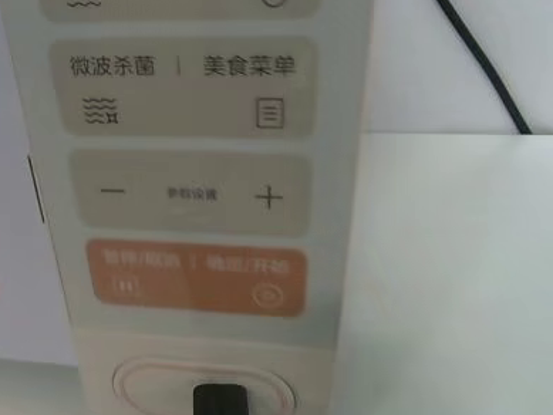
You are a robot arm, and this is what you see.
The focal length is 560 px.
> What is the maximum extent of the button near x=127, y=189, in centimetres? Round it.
6 cm
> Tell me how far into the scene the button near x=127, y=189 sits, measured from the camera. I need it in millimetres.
140 mm
